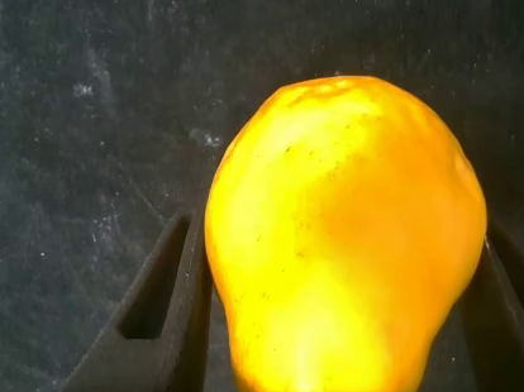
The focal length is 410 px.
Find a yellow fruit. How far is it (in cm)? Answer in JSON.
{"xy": [347, 211], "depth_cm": 7.1}
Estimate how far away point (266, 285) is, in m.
0.072
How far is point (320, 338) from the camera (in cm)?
6.6
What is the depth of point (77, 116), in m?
0.118
